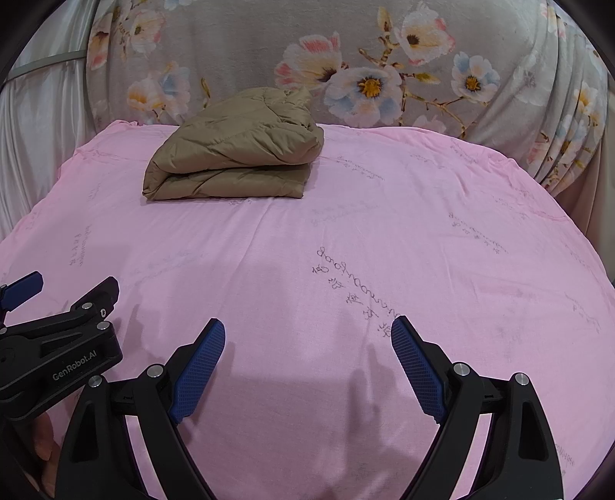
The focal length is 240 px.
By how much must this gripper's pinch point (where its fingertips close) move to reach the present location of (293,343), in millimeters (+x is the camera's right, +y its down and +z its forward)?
(-11, 21, 24)

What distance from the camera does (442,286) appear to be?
7.75 inches

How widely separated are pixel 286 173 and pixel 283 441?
293 millimetres

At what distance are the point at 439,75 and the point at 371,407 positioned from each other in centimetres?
74.8

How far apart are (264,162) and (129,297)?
218 mm

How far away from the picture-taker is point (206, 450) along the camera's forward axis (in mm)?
91

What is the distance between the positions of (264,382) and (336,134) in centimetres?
56.3

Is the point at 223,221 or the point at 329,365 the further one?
the point at 223,221

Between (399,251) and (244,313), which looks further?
(399,251)

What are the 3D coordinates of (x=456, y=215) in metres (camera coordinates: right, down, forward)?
(0.220, -0.063, 0.302)

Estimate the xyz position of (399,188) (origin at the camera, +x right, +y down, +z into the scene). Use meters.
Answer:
(0.148, -0.115, 0.358)

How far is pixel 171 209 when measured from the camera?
0.928 ft

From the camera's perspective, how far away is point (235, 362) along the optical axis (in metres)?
0.138

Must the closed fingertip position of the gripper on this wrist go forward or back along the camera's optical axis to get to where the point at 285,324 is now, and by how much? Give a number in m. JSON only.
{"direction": "forward", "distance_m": 0.035}

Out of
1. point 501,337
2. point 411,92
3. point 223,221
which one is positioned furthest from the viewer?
point 411,92

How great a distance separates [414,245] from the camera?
243 millimetres

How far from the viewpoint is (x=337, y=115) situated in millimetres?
600

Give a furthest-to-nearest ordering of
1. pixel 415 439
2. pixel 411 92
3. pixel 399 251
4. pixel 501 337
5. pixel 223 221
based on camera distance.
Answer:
pixel 411 92 > pixel 223 221 > pixel 399 251 > pixel 501 337 > pixel 415 439

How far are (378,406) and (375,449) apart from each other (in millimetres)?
29

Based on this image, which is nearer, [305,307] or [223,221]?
[305,307]

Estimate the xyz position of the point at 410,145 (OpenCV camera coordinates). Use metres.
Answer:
(0.274, -0.303, 0.549)

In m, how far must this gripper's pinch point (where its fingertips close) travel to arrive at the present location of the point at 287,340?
0.035

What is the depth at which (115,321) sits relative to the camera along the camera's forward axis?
14.6cm

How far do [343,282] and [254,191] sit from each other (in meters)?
0.175

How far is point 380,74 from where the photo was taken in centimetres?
47.6

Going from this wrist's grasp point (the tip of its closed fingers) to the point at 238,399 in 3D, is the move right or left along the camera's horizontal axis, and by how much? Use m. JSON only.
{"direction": "left", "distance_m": 0.043}

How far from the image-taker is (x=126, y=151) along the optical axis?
0.432m
